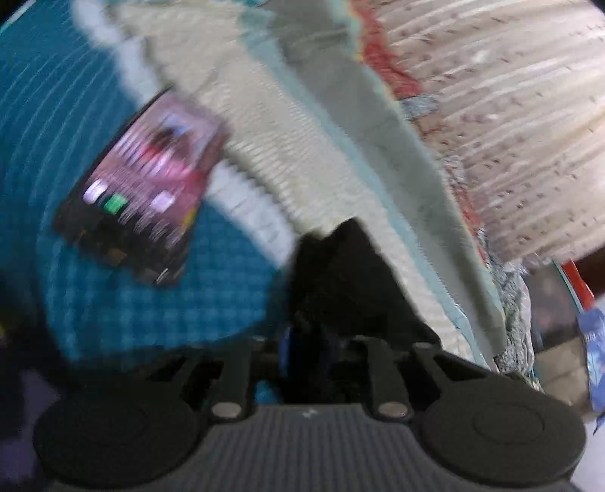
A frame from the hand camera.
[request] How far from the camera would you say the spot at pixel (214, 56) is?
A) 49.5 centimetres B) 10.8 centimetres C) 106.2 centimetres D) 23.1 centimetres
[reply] D) 23.1 centimetres
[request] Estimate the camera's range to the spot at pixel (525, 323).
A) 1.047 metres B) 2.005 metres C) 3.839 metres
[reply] A) 1.047 metres
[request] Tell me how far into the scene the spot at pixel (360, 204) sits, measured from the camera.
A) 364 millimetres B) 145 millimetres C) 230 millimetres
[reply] A) 364 millimetres
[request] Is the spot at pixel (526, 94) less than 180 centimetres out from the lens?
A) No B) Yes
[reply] B) Yes
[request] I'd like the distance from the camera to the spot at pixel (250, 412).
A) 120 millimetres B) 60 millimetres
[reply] B) 60 millimetres
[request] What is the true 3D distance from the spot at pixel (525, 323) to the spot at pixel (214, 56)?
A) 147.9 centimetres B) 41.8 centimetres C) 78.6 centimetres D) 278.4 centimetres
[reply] A) 147.9 centimetres
